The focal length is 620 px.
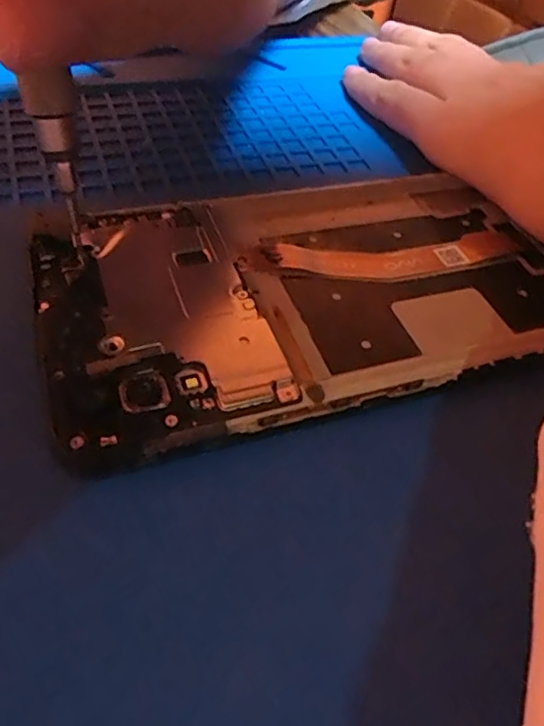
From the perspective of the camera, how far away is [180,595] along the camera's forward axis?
0.097 m

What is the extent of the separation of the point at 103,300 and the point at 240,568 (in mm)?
60

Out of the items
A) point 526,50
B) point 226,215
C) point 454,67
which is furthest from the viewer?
point 526,50

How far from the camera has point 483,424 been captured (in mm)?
123

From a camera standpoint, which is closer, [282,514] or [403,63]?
[282,514]

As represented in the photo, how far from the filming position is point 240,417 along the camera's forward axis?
0.113 meters

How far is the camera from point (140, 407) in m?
0.111

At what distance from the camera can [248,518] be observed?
10.8cm

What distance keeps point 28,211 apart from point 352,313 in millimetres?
88

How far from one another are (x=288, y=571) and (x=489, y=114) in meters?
0.135

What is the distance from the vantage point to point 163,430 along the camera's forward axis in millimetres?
109

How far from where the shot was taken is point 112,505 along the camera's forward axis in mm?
105

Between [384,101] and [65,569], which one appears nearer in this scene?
[65,569]

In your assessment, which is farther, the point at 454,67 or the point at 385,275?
the point at 454,67

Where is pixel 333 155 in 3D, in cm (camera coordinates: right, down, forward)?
(2.0, -6.6, 19.0)

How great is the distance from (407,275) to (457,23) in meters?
0.804

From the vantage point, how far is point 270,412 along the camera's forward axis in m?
0.115

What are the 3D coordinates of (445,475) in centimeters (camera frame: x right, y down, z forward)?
(3.1, 2.0, 11.3)

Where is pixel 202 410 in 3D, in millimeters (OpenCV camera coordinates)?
(-13, 8, 113)

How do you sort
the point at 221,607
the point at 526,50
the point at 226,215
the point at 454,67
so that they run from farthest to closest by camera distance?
1. the point at 526,50
2. the point at 454,67
3. the point at 226,215
4. the point at 221,607

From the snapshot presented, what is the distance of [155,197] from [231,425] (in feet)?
0.277

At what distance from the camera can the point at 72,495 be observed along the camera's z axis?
0.105m

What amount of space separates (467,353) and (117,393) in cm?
7.1
